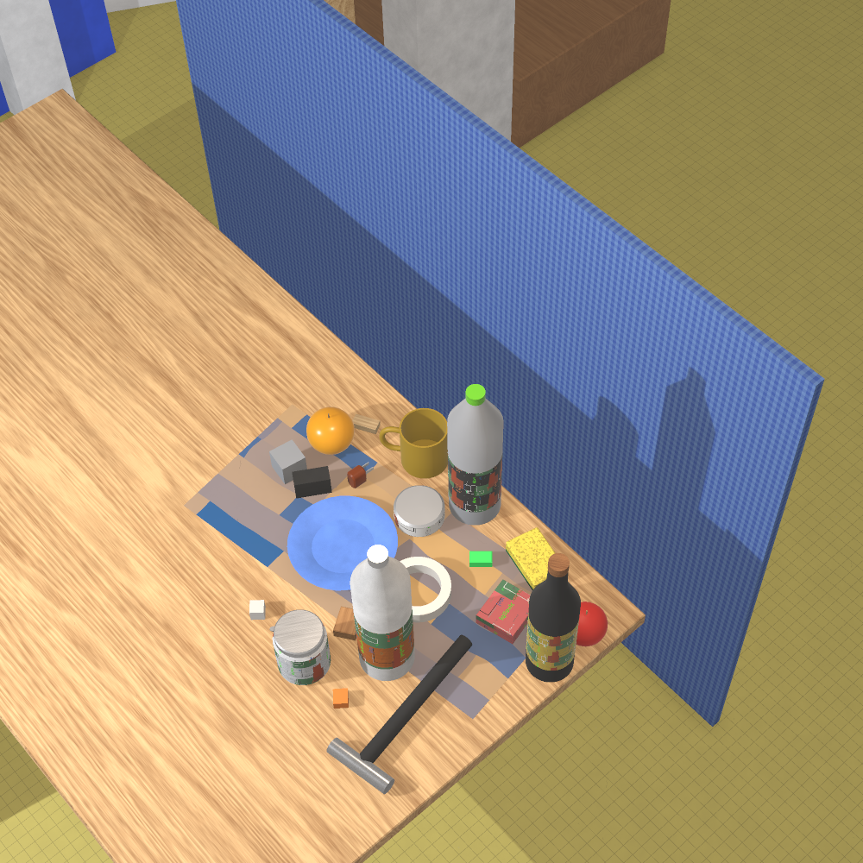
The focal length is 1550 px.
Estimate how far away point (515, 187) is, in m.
2.650
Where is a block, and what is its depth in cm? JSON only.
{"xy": [257, 609], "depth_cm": 246.2}
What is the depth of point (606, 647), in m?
2.438
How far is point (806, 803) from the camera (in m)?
3.175
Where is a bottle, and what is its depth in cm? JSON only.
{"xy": [383, 615], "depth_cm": 223.9}
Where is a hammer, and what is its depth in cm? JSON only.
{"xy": [397, 722], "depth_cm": 234.1}
